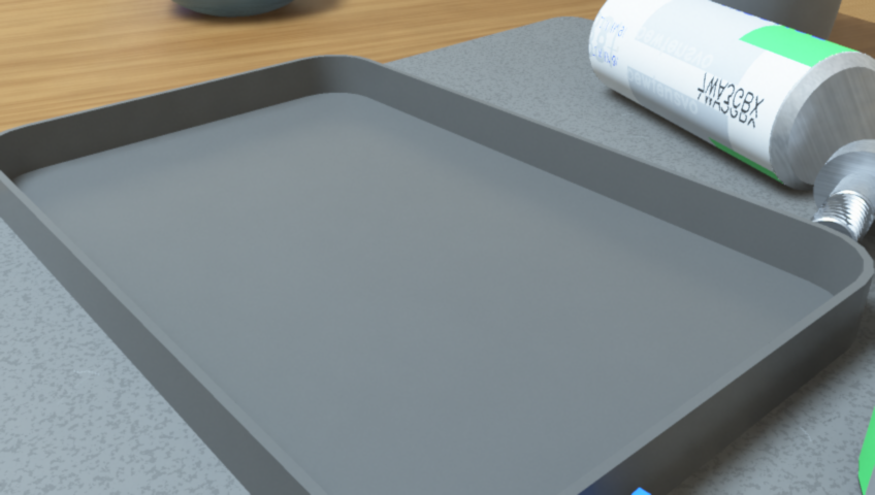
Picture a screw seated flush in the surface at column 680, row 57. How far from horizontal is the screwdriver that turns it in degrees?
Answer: 26
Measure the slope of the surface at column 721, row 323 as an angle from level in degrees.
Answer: 0
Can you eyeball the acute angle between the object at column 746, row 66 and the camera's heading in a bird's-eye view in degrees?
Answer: 22
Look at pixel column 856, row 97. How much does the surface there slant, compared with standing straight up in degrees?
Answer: 0
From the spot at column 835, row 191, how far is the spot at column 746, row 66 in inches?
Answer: 2.6
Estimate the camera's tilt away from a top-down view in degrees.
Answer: 61
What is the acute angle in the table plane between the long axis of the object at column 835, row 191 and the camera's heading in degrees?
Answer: 37
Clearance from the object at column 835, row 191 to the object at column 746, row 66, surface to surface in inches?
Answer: 0.4
